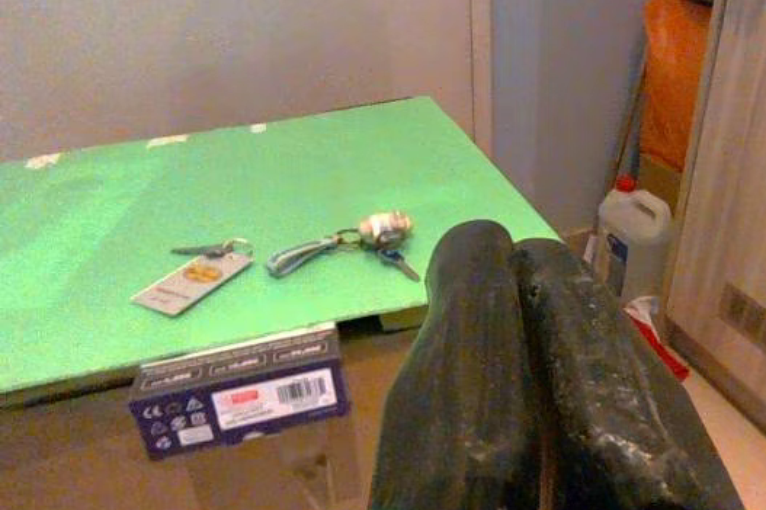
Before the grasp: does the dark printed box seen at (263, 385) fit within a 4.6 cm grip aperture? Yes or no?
no
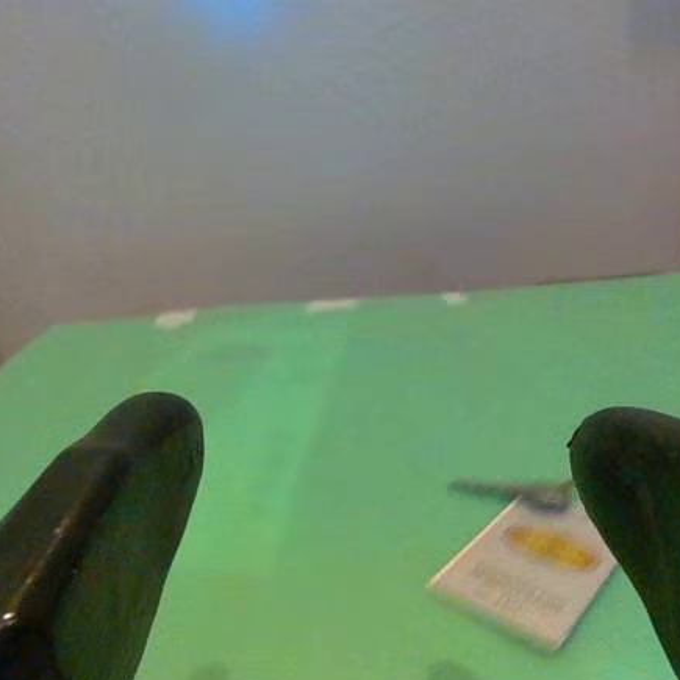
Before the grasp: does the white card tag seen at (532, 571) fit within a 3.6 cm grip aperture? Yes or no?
no
